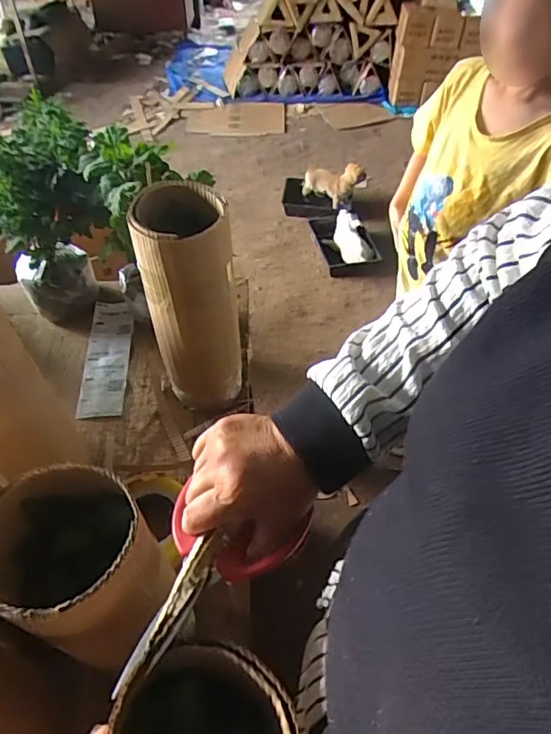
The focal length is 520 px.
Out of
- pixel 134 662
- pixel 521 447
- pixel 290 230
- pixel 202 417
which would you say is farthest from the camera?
pixel 290 230

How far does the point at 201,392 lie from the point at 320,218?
5.362 ft

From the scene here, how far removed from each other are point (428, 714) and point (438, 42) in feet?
9.234

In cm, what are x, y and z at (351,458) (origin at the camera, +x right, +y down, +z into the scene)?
(5.6, 6.8, 38.8)

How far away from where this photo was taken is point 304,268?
2.075 metres

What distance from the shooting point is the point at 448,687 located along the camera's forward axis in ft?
0.564

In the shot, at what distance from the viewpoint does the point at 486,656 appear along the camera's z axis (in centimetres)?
16.4

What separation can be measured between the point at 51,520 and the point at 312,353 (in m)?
1.403

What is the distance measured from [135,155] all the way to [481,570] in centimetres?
72.5

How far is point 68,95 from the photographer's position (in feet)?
7.506

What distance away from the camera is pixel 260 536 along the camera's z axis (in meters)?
0.388

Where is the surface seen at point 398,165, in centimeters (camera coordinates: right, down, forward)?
(56.9, -93.2, 240.9)

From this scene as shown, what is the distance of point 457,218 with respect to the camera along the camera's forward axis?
3.029 ft

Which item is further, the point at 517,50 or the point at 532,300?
the point at 517,50

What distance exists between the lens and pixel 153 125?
8.284 feet

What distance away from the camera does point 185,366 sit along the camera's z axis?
0.726 meters

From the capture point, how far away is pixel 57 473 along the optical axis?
1.397 feet

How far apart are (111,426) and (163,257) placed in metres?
0.349

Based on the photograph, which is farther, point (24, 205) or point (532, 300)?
point (24, 205)

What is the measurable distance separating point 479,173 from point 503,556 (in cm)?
83.5

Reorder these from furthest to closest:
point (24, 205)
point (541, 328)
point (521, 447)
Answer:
point (24, 205) > point (541, 328) > point (521, 447)

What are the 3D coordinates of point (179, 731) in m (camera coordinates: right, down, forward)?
(-0.063, 0.239, 0.342)

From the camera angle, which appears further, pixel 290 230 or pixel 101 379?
pixel 290 230
